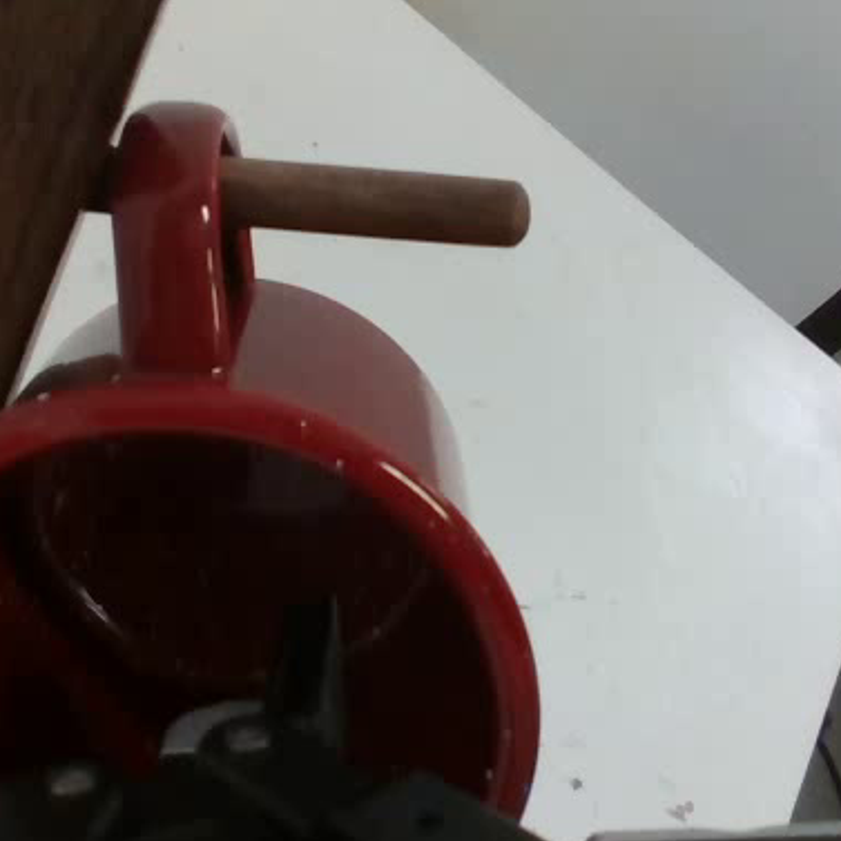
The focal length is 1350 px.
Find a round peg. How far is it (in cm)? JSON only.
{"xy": [387, 204], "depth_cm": 18.6}
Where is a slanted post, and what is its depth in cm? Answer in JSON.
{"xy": [7, 195], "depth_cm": 18.9}
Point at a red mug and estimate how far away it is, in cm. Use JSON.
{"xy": [175, 619], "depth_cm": 25.5}
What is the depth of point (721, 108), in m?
1.033
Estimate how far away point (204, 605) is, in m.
0.256
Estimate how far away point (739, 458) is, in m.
0.628
